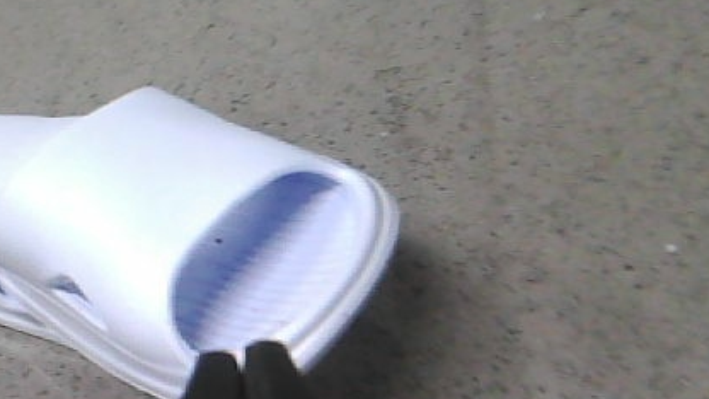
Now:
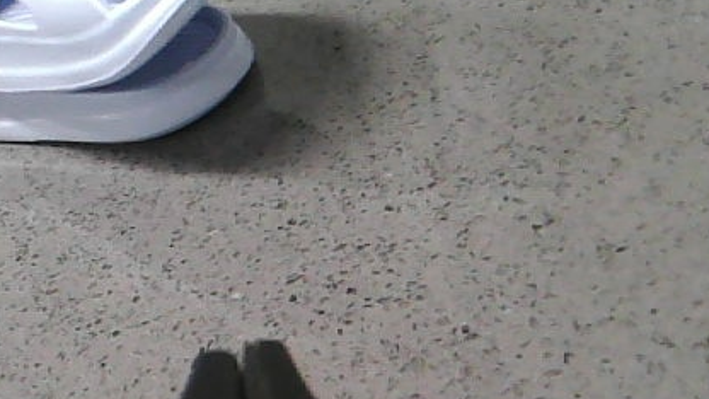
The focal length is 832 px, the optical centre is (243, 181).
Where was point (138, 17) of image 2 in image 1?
hidden
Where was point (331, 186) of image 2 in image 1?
out of view
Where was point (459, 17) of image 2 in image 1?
[557, 279]
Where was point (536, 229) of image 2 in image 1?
out of view
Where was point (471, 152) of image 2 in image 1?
out of view
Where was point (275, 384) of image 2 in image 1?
on the gripper
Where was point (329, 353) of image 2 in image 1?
out of view
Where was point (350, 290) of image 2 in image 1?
out of view
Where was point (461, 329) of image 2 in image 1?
out of view
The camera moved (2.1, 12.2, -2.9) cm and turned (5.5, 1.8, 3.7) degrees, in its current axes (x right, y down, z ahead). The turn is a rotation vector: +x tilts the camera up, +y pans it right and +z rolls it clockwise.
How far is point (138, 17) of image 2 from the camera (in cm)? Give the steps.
Same point in image 1: hidden, so can't triangulate
Estimated depth ≈ 24.7 cm
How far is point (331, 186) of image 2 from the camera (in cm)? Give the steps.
Same point in image 1: out of view, so can't triangulate
Estimated depth ≈ 27.8 cm
